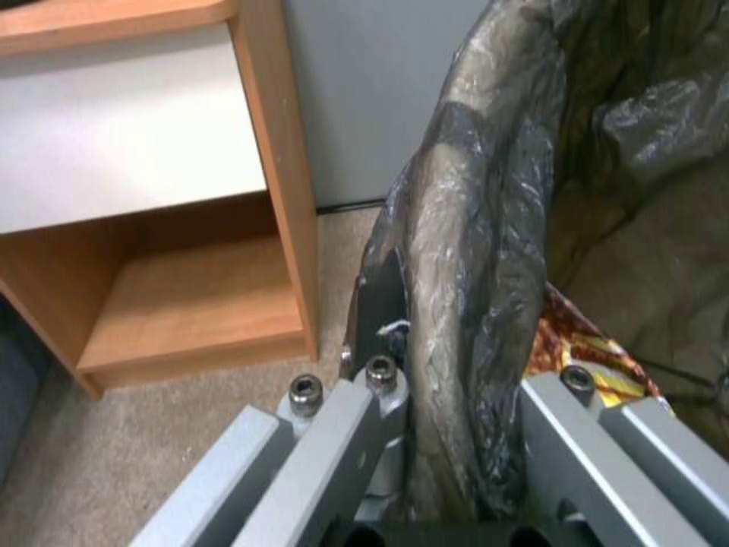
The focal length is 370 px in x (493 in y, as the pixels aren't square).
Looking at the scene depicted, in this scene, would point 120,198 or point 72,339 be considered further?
point 72,339

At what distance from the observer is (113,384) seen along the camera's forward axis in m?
0.625

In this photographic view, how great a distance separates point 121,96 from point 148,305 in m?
0.358

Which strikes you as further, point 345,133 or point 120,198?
point 345,133

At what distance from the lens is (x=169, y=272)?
27.09 inches

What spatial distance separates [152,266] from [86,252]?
0.343 ft

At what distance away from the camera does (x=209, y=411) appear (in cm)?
59.4

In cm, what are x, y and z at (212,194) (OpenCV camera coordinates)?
(-17.8, -7.4, 43.5)

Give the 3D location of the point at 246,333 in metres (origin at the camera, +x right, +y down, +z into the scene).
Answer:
(-0.188, 0.066, 0.595)

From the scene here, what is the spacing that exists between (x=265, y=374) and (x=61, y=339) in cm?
30.7

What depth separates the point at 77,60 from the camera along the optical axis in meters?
0.339

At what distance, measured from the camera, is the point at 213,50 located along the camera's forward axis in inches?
13.70

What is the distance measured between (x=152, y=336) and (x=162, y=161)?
0.958ft

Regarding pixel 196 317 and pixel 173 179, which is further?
pixel 196 317

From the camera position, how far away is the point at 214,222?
0.759 metres

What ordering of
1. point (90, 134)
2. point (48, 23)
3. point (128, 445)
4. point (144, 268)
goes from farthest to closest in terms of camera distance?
point (144, 268), point (128, 445), point (90, 134), point (48, 23)

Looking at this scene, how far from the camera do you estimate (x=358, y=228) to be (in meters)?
0.811

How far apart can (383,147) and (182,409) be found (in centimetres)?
52.3

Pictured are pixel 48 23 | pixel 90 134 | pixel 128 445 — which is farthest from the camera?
pixel 128 445

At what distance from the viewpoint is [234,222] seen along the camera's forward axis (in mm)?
754

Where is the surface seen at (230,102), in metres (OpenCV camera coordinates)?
(-0.137, -0.134, 0.379)

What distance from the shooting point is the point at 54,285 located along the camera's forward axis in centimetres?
55.4

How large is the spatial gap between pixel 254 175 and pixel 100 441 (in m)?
0.430
